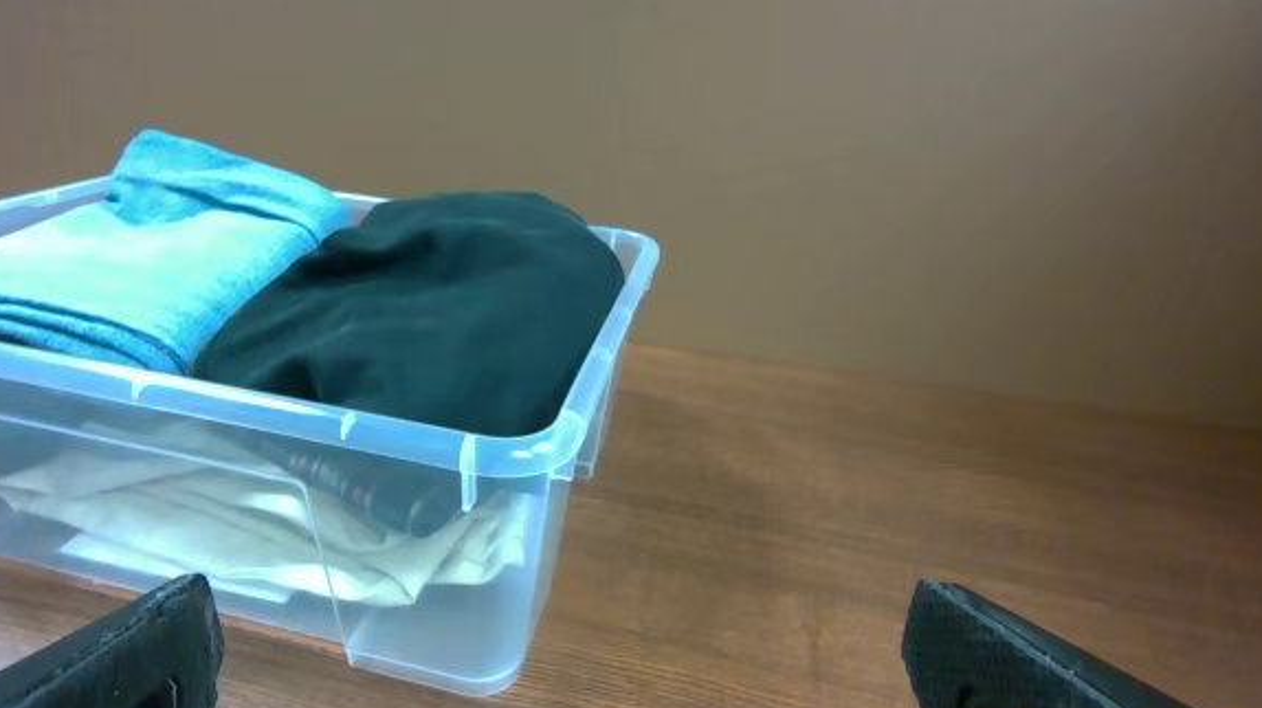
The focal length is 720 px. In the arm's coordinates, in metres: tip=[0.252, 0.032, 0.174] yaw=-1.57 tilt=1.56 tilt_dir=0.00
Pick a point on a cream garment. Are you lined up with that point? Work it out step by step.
Cream garment: at (214, 520)
Spot straight below the gripper: below the picture
Offset right in the picture: about -0.140 m
Offset up in the picture: about 0.158 m
Picture right, in the arm's axes = (cos(yaw), sin(yaw)) = (cos(-1.57), sin(-1.57)) = (0.001, -1.000)
Picture up, in the arm's axes = (-sin(yaw), cos(yaw)) = (1.000, 0.001)
Move = offset right * picture right + offset up * picture up = -0.140 * (0.001, -1.000) + 0.158 * (1.000, 0.001) = (0.158, 0.140) m
New position = tip + move = (0.252, 0.032) + (0.158, 0.140) = (0.410, 0.172) m
Distance to move = sqrt(0.158^2 + 0.140^2) = 0.211 m
Lined up (within 0.02 m)? 0.211 >= 0.02, so no
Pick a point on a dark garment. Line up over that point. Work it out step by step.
Dark garment: at (427, 324)
Spot straight below the gripper: below the picture
Offset right in the picture: about -0.061 m
Offset up in the picture: about 0.195 m
Picture right, in the arm's axes = (cos(yaw), sin(yaw)) = (cos(-1.57), sin(-1.57)) = (0.001, -1.000)
Picture up, in the arm's axes = (-sin(yaw), cos(yaw)) = (1.000, 0.001)
Move = offset right * picture right + offset up * picture up = -0.061 * (0.001, -1.000) + 0.195 * (1.000, 0.001) = (0.195, 0.061) m
New position = tip + move = (0.252, 0.032) + (0.195, 0.061) = (0.447, 0.093) m
Distance to move = sqrt(0.195^2 + 0.061^2) = 0.204 m
Lined up before moving (within 0.02 m)? 0.204 >= 0.02, so no
